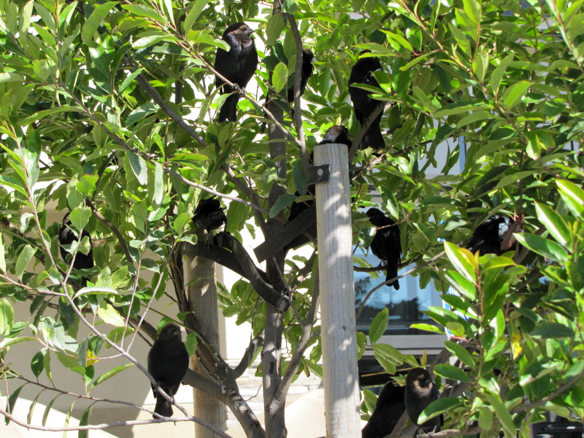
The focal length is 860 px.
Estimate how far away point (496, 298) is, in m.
1.215
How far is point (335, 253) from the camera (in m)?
1.457
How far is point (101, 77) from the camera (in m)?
1.467
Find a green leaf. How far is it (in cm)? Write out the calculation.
Pixel: (542, 246)
Edge pixels: (514, 234), (567, 258)
Span in pixels = √((567 − 514)² + (258 − 234)²) = 58 px
Actual span ≈ 8.0 cm
Depth = focal length × actual span ÷ span in pixels = 860 × 8.0 ÷ 58 = 118.6 cm
